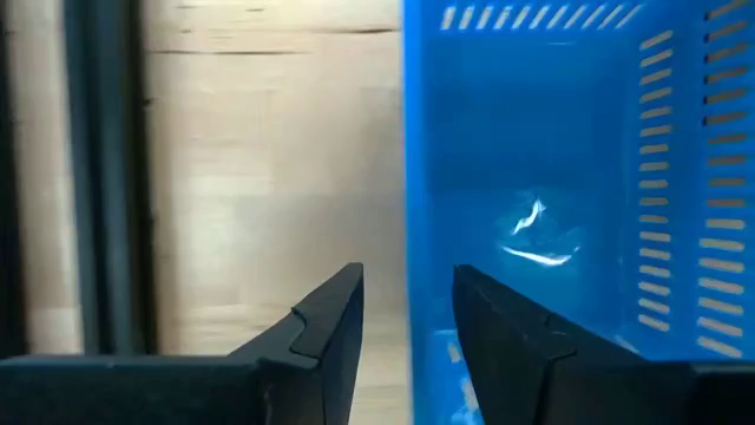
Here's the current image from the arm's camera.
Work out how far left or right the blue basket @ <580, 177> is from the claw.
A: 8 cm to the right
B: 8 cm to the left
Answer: A
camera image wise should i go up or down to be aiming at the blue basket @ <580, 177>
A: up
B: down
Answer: A
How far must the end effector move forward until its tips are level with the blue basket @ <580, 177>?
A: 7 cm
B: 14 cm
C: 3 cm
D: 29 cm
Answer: A
